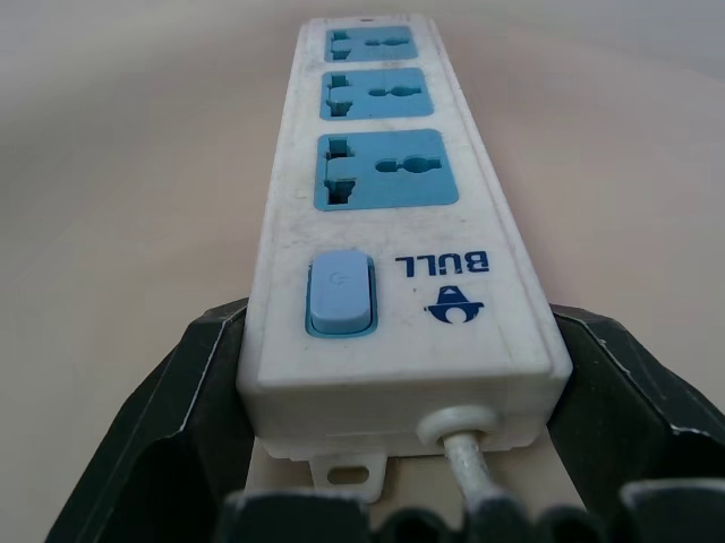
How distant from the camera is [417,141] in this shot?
11.9 centimetres

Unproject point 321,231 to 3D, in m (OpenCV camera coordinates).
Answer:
(-0.008, -0.008, 0.095)

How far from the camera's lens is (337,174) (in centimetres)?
11.0

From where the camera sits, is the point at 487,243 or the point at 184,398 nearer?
the point at 184,398

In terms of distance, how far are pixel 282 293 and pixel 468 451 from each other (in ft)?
0.14

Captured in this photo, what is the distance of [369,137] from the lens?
0.399 ft

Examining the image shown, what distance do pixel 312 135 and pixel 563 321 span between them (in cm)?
8.2

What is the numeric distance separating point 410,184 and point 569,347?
5.1 centimetres

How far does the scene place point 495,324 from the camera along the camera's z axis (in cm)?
7.6

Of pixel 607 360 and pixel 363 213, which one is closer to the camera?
pixel 607 360

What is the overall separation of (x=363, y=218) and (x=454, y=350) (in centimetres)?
3.8

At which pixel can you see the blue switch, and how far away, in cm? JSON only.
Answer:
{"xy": [338, 292], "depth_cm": 7.9}

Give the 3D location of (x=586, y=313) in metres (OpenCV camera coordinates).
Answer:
(0.040, 0.008, 0.078)

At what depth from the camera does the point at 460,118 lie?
0.419 feet

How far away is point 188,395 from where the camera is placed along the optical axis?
6.2cm

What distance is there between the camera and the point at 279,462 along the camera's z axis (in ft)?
0.34

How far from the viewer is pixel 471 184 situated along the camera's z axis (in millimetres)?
105
